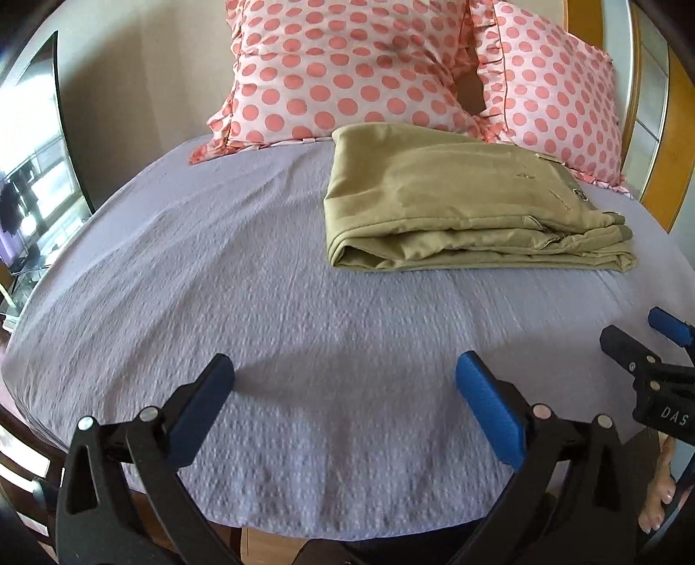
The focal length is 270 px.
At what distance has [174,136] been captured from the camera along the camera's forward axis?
19.38 inches

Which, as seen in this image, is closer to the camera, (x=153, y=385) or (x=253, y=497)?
(x=253, y=497)

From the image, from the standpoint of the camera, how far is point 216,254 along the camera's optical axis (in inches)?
6.66

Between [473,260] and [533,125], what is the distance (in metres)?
0.411

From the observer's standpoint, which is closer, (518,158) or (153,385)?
(153,385)

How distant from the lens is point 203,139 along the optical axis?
42.8 cm

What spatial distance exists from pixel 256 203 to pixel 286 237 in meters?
0.063

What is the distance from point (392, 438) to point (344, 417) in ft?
0.072

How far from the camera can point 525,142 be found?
1.151 feet

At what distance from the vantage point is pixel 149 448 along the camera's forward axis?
46mm

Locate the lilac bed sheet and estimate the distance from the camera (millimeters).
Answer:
(260, 304), 141 millimeters

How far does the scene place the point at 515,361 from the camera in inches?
4.51

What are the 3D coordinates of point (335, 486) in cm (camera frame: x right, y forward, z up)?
(-0.5, 8.0, -7.7)

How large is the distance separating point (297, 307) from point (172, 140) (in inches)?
26.42

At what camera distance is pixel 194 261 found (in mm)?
165

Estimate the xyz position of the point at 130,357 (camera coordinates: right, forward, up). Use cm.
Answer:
(-12.5, 11.1, -4.2)

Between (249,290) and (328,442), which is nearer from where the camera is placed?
(328,442)

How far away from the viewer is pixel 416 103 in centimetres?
33.1
